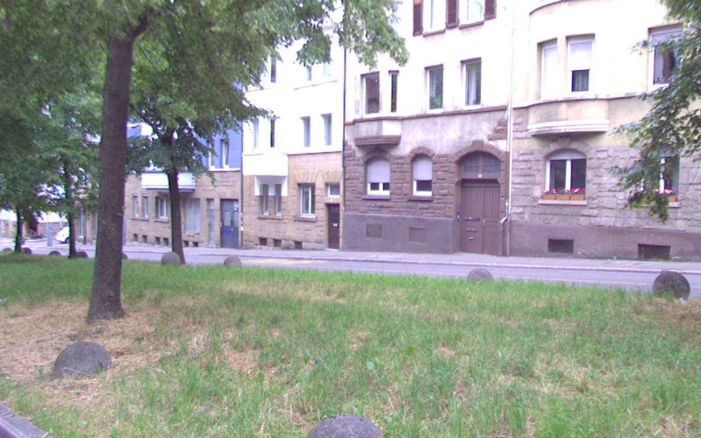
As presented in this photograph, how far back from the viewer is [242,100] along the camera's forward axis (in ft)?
29.9

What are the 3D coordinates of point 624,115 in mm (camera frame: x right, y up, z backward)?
(8402, 3091, -17430)

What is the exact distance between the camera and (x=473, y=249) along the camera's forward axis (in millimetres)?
22317

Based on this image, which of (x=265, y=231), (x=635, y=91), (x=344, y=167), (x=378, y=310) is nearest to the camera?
(x=378, y=310)

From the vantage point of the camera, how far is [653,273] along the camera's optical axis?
14.4 m

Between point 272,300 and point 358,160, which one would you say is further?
point 358,160

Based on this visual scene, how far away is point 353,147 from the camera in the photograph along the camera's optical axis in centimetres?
2668

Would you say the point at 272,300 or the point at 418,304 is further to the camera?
the point at 272,300

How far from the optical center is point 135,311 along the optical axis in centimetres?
906

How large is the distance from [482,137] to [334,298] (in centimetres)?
1351

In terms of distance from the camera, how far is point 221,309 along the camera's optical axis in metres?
9.09

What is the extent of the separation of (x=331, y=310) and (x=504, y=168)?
13.9 m

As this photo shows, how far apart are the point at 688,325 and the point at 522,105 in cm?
1539

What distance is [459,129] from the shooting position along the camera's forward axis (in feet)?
72.9

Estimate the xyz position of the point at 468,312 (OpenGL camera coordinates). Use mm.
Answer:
(1501, -1142, -7392)

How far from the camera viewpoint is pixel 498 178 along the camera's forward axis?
69.7 feet

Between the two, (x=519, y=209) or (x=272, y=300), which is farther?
(x=519, y=209)

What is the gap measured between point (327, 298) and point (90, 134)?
1591 centimetres

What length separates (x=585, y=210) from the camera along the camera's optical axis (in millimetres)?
18369

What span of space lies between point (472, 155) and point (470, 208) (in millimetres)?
2028

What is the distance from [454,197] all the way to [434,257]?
2514 millimetres

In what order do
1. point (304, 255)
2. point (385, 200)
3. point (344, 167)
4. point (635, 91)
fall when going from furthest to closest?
1. point (304, 255)
2. point (344, 167)
3. point (385, 200)
4. point (635, 91)

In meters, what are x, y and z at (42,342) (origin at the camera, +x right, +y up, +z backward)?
(-3.74, -1.47, -7.76)
